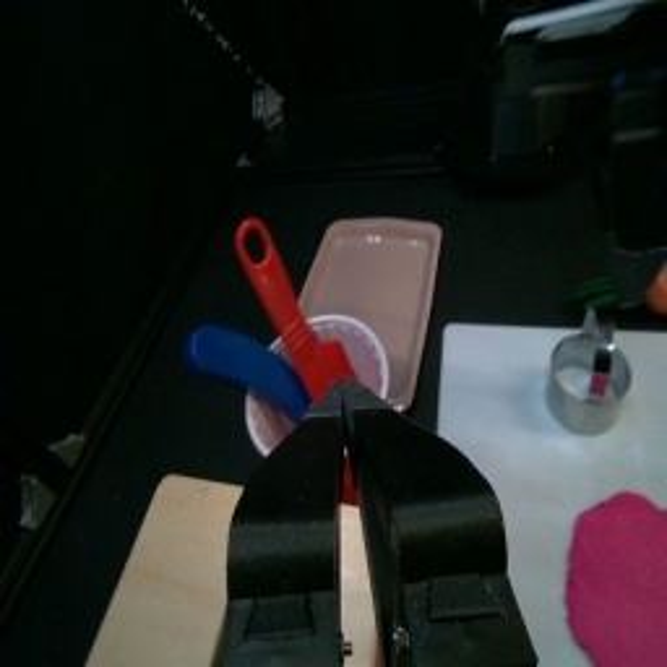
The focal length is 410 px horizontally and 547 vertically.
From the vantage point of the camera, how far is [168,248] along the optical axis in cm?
52.1

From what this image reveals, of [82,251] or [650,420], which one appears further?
[82,251]

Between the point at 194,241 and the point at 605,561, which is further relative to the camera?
the point at 194,241

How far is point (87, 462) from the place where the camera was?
411 mm

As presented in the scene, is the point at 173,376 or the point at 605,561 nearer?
the point at 605,561

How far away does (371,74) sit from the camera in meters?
0.625

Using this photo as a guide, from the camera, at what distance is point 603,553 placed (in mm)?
266

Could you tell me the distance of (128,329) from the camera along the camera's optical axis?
47.6 centimetres

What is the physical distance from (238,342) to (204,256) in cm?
32.5

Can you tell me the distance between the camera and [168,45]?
0.495 meters

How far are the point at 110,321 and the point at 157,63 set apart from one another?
23.8cm

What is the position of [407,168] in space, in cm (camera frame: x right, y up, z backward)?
(9.7, 16.4, -53.5)

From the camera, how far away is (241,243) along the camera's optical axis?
0.849 ft

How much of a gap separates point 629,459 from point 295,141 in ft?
1.735

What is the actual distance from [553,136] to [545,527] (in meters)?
0.336

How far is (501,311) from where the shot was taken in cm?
39.1

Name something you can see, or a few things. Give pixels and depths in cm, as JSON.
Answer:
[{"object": "pink tray", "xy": [379, 261], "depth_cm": 46.5}]

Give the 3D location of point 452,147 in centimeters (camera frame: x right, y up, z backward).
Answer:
(14.9, 17.6, -51.0)
